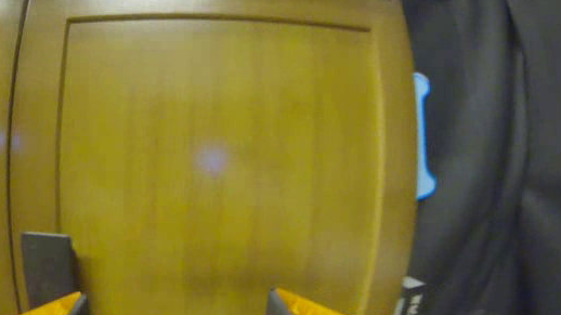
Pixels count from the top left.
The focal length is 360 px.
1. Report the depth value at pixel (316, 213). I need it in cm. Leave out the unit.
23.2
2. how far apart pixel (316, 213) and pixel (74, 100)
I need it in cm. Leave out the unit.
18.0
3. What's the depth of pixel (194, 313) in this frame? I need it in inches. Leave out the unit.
8.3
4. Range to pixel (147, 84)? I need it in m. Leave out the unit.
0.202
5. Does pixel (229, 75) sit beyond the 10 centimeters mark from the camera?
yes
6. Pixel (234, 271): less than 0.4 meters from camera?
yes
